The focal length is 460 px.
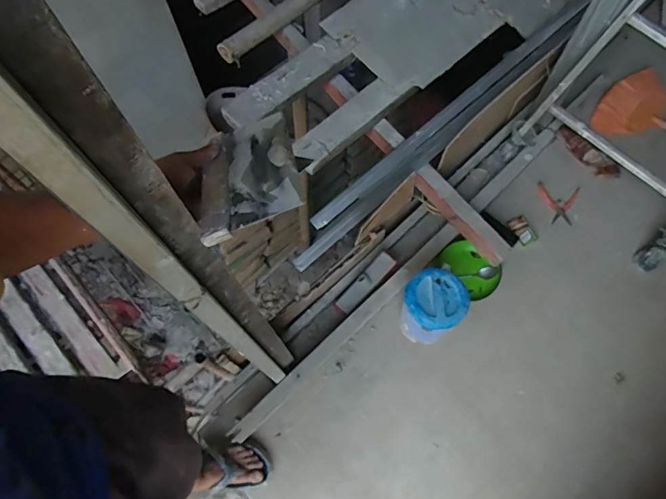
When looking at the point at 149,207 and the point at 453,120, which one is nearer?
the point at 149,207

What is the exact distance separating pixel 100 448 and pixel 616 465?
4.382ft

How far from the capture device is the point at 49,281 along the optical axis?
5.247ft

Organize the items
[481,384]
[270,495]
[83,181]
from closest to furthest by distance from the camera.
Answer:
[83,181] < [270,495] < [481,384]

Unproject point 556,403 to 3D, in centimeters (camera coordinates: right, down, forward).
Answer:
(64.0, 44.2, 132.5)

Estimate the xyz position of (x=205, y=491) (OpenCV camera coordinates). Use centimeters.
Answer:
(-33.5, 63.6, 121.3)

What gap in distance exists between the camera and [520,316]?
1387mm

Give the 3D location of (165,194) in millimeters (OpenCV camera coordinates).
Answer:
(-153, -51, 421)

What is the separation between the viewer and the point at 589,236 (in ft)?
4.910

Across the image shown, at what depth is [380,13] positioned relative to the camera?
1.544m

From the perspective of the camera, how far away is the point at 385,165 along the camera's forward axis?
1440mm

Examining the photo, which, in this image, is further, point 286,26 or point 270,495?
point 286,26

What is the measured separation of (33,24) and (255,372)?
1.182 meters

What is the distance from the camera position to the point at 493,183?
5.017 ft

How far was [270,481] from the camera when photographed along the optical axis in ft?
4.048

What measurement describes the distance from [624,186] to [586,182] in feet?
0.372

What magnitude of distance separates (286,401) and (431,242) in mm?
638

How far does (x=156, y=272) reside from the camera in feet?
1.585

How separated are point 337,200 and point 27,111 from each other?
1.151 m

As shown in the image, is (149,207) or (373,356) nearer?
(149,207)

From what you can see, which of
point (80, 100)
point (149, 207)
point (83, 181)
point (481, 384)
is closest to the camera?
point (80, 100)

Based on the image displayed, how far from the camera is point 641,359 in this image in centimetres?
134.7

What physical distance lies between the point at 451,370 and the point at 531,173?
0.728 meters
